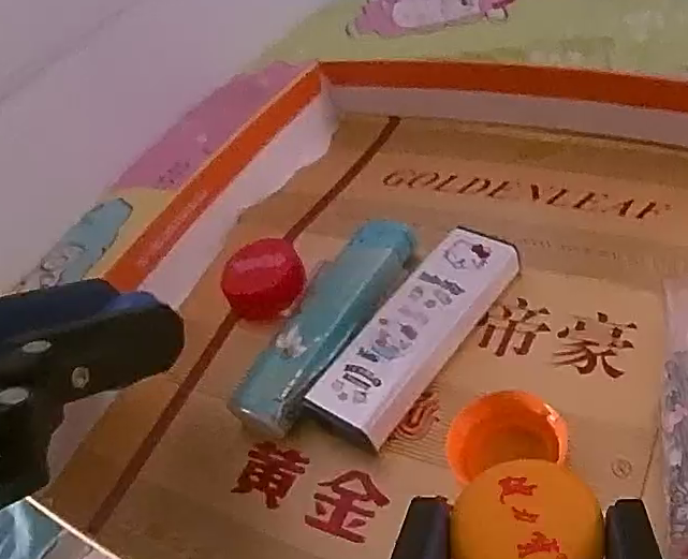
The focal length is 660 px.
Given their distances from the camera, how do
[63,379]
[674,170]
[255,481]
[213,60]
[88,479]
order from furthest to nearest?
[213,60] → [674,170] → [88,479] → [255,481] → [63,379]

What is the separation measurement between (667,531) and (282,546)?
0.327 ft

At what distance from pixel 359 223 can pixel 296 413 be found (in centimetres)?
9.0

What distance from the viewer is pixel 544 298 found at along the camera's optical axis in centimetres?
19.9

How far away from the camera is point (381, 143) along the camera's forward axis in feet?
0.981

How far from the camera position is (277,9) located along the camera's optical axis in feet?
1.531

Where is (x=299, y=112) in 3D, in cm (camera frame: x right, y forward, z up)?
(-2.3, 30.4, 7.7)

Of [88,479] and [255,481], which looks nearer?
[255,481]

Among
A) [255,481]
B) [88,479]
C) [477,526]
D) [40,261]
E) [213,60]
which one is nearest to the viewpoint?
[477,526]

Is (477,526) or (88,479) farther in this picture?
(88,479)

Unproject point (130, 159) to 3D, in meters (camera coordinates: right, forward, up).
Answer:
(-0.131, 0.380, 0.072)

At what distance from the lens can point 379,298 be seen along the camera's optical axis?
214 mm

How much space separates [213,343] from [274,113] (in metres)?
0.113

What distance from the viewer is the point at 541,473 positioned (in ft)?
0.382

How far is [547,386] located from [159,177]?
0.243 metres

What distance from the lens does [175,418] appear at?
0.696 feet

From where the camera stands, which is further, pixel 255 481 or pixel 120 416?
pixel 120 416

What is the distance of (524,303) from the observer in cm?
20.0

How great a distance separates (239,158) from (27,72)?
14.4 centimetres

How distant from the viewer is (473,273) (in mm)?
199

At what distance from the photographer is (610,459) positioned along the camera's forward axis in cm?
15.4

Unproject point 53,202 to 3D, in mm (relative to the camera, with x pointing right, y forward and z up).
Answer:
(-163, 340, 44)

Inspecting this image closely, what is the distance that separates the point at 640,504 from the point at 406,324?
3.89 inches
